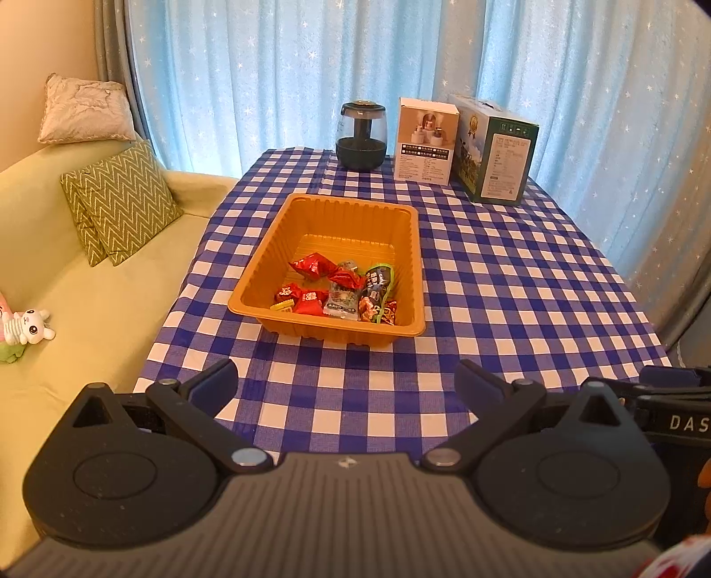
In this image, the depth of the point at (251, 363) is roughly 370 mm.
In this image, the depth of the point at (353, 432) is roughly 314 mm.
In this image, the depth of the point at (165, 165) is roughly 1322 mm.
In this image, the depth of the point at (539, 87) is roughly 709 mm.
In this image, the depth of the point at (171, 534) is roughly 36 mm.
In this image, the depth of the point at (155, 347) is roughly 370 mm.
